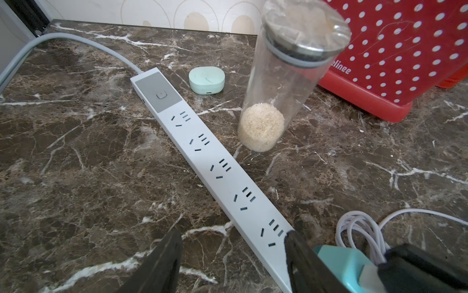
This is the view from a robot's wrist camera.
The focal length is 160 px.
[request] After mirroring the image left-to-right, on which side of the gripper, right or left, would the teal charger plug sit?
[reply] left
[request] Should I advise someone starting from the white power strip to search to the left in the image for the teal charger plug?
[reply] no
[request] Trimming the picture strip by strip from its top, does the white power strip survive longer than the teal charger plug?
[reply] no
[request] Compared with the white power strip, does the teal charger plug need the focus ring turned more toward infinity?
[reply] no
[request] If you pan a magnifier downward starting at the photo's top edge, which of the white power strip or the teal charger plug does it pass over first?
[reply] the white power strip
